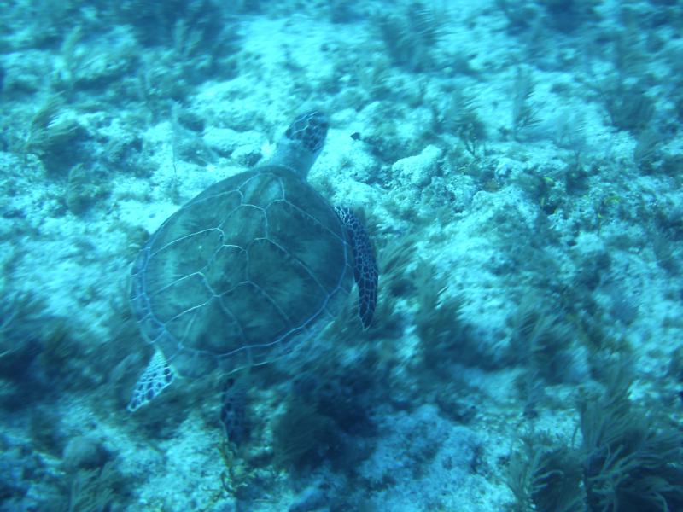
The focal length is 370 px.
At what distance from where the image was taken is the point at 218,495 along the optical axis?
238 centimetres

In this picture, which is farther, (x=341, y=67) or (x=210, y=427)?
(x=341, y=67)

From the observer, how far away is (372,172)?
451 cm

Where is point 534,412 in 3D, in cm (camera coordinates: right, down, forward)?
(141, 114, 267)

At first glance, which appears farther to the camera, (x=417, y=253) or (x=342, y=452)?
(x=417, y=253)

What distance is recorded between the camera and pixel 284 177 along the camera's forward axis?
3143 millimetres

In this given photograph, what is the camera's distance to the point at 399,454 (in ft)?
8.32

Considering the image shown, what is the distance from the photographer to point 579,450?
2.33 m

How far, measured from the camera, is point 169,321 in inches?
96.6

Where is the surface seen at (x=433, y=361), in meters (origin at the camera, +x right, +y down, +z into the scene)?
(0.73, 0.83, 2.91)

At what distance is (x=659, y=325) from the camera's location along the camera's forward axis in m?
3.13

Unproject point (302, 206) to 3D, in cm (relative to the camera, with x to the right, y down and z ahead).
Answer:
(-32, -41, 305)

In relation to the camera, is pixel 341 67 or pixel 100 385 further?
pixel 341 67

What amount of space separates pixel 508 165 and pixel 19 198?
5.70m

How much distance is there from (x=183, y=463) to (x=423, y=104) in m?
5.11

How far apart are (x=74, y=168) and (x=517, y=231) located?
16.8 feet

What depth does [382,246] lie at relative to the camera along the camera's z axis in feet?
12.5

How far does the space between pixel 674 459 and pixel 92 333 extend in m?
4.30

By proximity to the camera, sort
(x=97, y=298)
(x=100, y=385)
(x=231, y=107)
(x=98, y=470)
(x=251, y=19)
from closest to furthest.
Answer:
(x=98, y=470)
(x=100, y=385)
(x=97, y=298)
(x=231, y=107)
(x=251, y=19)

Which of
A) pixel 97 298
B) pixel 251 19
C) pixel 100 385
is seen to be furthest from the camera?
pixel 251 19

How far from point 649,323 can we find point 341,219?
2.83 m

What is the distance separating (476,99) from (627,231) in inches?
108

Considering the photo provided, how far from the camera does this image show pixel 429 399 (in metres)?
2.76
